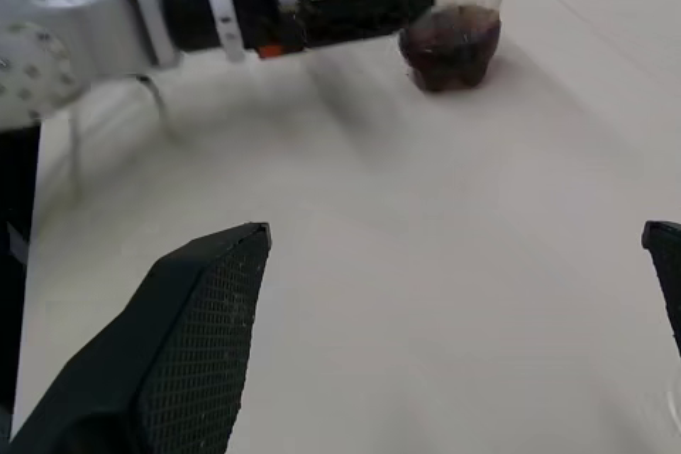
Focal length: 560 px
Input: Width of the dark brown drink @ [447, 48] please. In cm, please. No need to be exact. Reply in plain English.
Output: The breadth of the dark brown drink @ [447, 48] is about 6 cm.
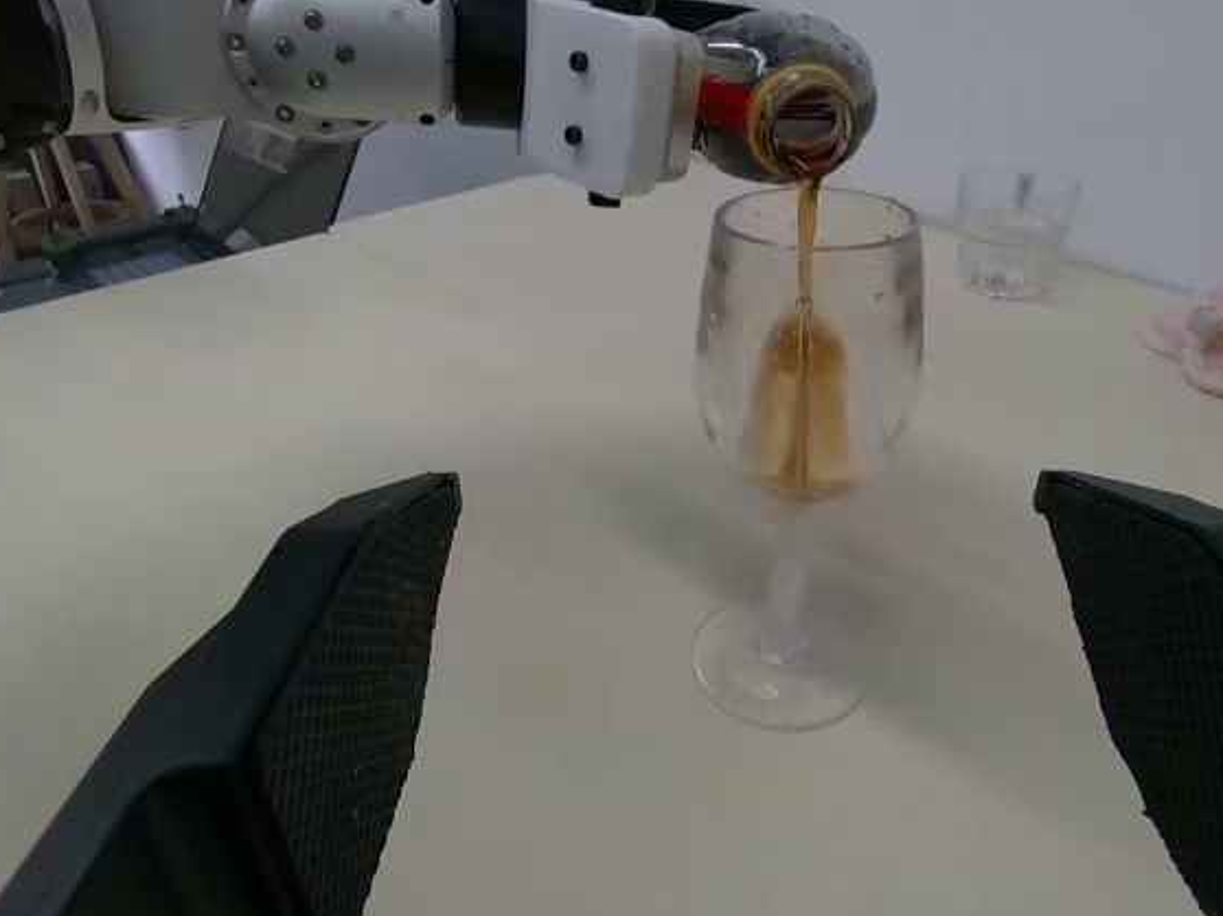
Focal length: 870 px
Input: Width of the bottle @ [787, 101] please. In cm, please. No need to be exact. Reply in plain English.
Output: The breadth of the bottle @ [787, 101] is about 5 cm.
